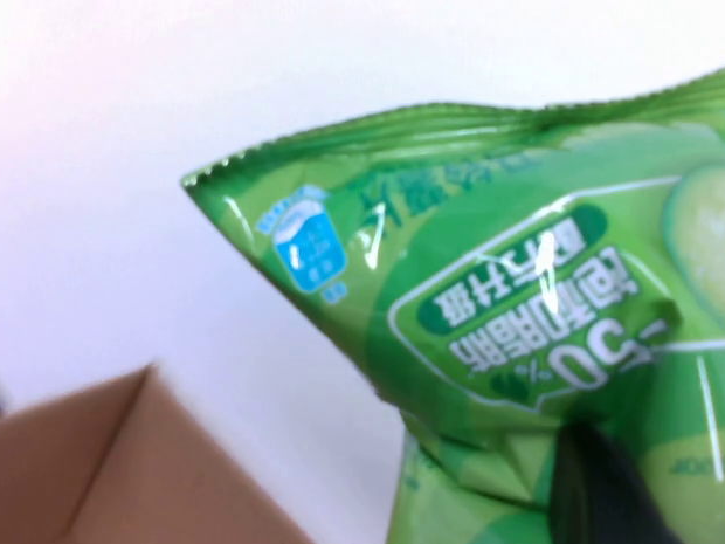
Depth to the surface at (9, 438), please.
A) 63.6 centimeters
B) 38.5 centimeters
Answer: B)
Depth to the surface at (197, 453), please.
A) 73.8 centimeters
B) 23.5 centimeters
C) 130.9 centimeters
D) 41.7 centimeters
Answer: D)
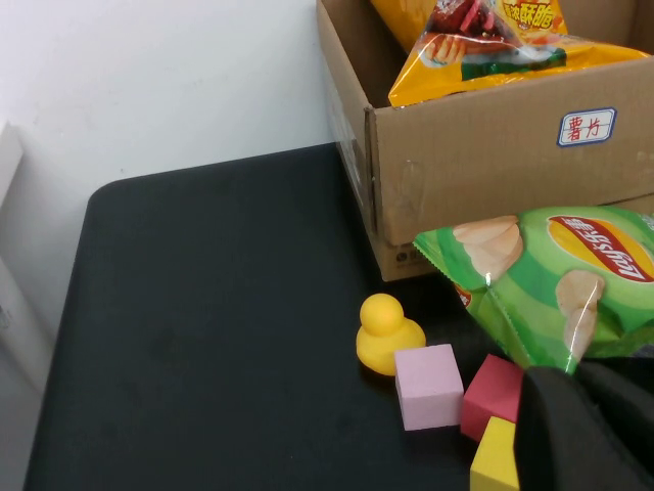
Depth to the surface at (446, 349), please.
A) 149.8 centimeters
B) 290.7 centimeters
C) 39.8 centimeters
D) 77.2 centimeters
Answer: C)
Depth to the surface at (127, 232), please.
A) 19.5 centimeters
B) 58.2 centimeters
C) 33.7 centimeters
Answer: B)
